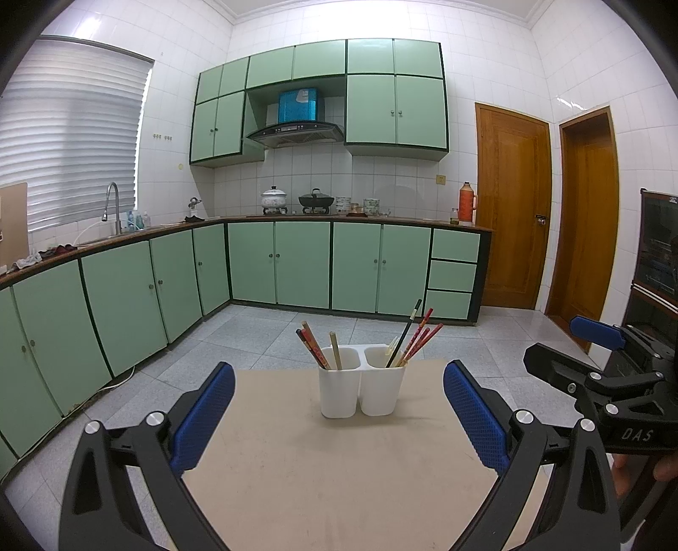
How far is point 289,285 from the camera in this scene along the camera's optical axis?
2.091 m

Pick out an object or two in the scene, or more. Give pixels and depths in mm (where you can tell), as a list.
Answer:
- white two-compartment utensil holder (360, 388): 431 mm
- beige table (330, 465): 338 mm
- dark cabinet (657, 254)

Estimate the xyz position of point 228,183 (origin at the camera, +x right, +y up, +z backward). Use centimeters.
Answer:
(-118.6, 112.4, -246.1)

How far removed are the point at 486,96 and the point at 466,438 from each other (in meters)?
2.770

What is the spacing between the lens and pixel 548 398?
3.298ft

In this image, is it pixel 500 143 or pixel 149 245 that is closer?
pixel 149 245

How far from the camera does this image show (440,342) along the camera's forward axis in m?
1.691

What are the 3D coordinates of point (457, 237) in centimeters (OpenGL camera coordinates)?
(85.0, 36.0, -170.9)

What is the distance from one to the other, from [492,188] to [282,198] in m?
1.929

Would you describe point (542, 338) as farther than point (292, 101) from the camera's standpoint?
No

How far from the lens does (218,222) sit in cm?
193.6

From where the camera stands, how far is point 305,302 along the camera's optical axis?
2113 mm

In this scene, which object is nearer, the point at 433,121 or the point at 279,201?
the point at 433,121

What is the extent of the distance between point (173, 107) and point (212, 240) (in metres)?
1.408

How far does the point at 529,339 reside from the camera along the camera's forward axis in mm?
1652

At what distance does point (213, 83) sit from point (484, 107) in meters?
2.603

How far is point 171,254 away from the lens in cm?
142.3

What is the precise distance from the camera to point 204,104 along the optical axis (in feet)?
5.870
